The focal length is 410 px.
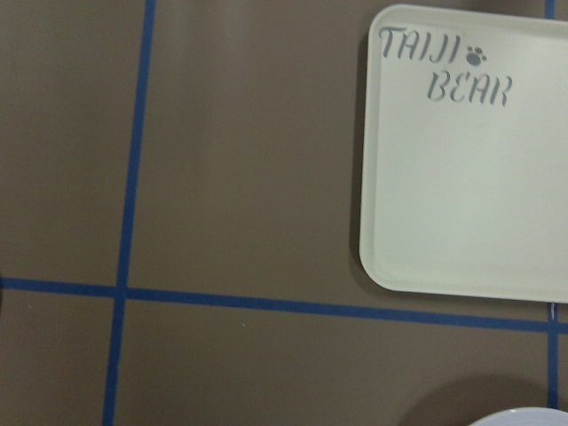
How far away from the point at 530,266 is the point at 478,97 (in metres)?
0.170

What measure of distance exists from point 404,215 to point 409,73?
14.0cm

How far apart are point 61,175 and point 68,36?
0.136m

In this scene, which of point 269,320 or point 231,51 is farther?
point 231,51

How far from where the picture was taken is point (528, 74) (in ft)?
1.341

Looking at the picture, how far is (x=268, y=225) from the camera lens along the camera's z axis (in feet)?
1.263

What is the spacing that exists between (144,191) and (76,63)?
141mm

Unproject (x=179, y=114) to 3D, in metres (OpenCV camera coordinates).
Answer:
(-0.100, -0.096, 0.393)

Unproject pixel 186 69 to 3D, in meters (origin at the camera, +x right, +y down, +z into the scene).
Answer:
(-0.094, -0.141, 0.398)

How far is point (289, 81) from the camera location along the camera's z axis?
40.0cm

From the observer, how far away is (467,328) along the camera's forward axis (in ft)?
1.251

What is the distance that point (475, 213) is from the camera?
391 mm

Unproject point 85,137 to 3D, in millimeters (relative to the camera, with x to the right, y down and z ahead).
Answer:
(-187, -74, 388)

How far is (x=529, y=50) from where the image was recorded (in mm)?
411

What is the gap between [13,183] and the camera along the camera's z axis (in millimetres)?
382

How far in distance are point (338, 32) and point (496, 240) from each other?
251 mm

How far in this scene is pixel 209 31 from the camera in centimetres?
40.2

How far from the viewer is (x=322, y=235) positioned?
0.385m

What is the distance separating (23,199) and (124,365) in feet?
0.587
